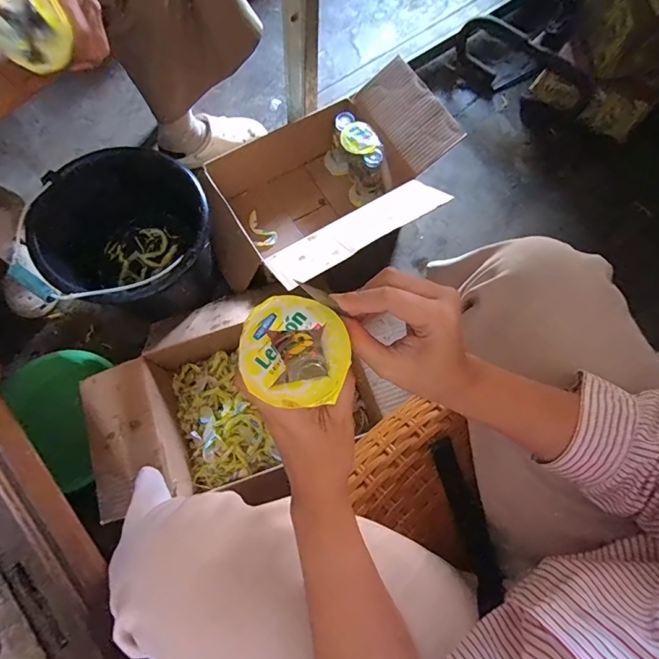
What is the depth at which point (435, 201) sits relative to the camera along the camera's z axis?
67.4 cm

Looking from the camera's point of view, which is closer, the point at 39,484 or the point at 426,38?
the point at 39,484

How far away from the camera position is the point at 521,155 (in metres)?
0.912

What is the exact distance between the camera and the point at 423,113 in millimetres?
747

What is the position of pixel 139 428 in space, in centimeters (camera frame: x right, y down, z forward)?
(-29.5, 15.3, 62.4)

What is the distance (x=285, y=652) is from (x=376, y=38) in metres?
1.223

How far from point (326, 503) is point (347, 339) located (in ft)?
0.379

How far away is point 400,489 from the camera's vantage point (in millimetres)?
422

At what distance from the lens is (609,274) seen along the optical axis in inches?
14.50

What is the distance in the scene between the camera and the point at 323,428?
0.275 m

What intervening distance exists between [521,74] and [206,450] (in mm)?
1082

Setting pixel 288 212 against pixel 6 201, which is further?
pixel 288 212

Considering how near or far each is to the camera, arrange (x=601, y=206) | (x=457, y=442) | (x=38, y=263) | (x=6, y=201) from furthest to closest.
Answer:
(x=601, y=206) → (x=6, y=201) → (x=38, y=263) → (x=457, y=442)

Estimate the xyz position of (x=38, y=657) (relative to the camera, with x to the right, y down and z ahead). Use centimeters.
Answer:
(-28.0, 31.5, 38.7)

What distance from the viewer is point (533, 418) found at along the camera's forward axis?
293 millimetres

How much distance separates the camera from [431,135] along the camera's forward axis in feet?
2.431

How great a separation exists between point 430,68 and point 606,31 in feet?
1.184

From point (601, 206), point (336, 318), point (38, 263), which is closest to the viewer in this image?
point (336, 318)

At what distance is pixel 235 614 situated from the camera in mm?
297

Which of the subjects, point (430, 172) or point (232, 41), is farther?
point (430, 172)

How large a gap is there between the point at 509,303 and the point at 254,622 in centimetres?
34.9

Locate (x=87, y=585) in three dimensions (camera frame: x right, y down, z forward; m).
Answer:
(-0.271, 0.287, 0.450)

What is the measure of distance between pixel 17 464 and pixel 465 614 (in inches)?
20.58
